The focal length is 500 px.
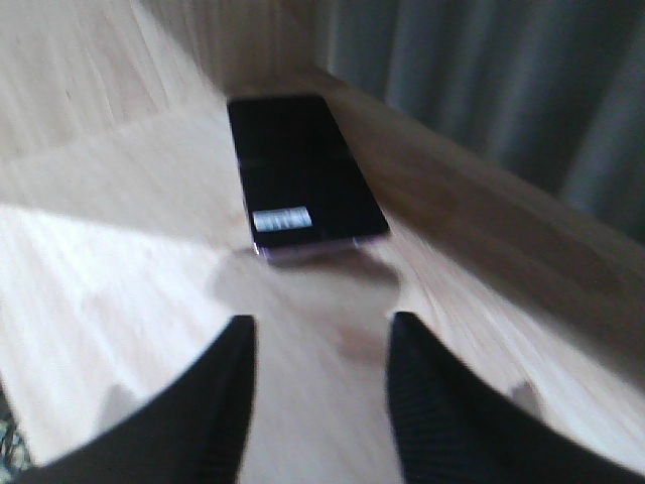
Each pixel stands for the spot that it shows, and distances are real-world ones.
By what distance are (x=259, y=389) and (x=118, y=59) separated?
0.776ft

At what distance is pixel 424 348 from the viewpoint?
9.8 centimetres

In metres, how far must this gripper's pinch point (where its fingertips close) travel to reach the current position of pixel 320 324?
0.126

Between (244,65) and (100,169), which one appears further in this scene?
(244,65)

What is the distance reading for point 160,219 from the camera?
297 millimetres

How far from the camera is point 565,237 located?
29.6 centimetres

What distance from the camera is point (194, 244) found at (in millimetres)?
282

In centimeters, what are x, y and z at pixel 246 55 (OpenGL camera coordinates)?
(-6.1, 13.3, -39.2)

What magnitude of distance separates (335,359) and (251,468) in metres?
0.059

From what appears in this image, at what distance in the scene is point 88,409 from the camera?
0.209 metres

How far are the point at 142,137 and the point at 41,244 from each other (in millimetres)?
113

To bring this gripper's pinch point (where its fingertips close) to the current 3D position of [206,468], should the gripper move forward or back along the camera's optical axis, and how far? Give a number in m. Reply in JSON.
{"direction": "back", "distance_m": 0.052}

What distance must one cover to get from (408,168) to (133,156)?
0.620ft

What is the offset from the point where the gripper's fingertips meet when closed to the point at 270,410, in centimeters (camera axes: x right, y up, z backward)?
(-2.3, -4.8, -9.0)

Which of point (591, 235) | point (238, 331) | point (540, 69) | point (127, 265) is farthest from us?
point (540, 69)

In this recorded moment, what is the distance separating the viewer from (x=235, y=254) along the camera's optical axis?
27.8 cm

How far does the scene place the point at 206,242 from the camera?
0.284m

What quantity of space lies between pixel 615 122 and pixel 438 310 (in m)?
0.201

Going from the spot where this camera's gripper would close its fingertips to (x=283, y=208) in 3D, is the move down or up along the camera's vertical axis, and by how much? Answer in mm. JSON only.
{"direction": "up", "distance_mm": 40}

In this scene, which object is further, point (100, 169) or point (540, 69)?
point (540, 69)

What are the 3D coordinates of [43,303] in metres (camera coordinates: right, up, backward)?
(-0.139, -0.038, -0.248)

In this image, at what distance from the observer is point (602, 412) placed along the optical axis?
0.216 m

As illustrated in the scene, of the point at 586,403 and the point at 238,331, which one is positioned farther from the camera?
the point at 586,403

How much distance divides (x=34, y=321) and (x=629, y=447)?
269 mm

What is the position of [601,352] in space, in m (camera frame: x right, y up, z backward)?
(0.131, -0.060, -0.238)

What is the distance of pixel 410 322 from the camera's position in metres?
0.110

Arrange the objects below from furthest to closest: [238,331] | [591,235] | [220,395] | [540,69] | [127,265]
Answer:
1. [540,69]
2. [591,235]
3. [127,265]
4. [238,331]
5. [220,395]
